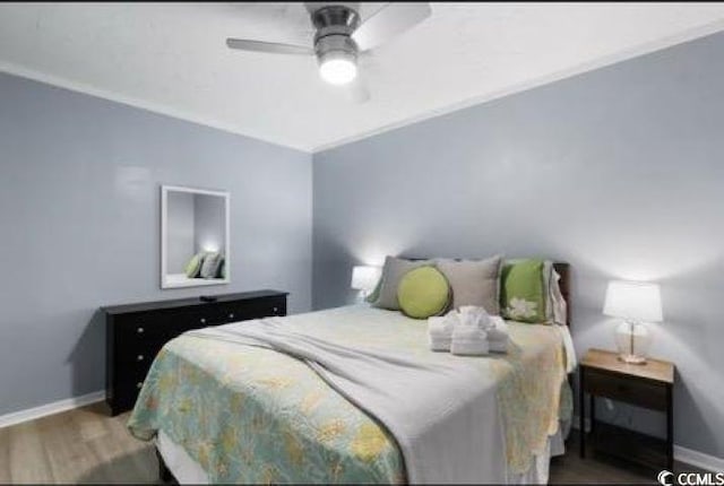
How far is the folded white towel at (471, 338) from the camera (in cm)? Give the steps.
Edge pixels: (450, 341), (488, 341)
Physical size ≈ 15.1 cm
Size in pixels = 488 - 450 = 38 px
Focal length ≈ 360 px
Distance from the camera = focal length · physical size / size in pixels = 360 · 15.1 / 38 = 143.1 cm
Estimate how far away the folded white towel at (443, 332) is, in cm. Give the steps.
Edge pixels: (448, 313), (447, 352)
Physical size ≈ 16.4 cm
Size in pixels = √((448 - 447)² + (352 - 313)²) = 39 px
Distance from the camera = focal length · physical size / size in pixels = 360 · 16.4 / 39 = 151.4 cm
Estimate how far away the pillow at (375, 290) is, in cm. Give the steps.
Edge pixels: (381, 279), (365, 301)
Physical size ≈ 23.6 cm
Size in pixels = √((381 - 365)² + (301 - 279)²) = 27 px
Distance from the camera = focal length · physical size / size in pixels = 360 · 23.6 / 27 = 314.7 cm
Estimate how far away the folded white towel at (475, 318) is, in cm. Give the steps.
Edge pixels: (457, 314), (489, 319)
Physical size ≈ 13.6 cm
Size in pixels = √((489 - 457)² + (319 - 314)²) = 32 px
Distance from the camera = focal length · physical size / size in pixels = 360 · 13.6 / 32 = 153.0 cm
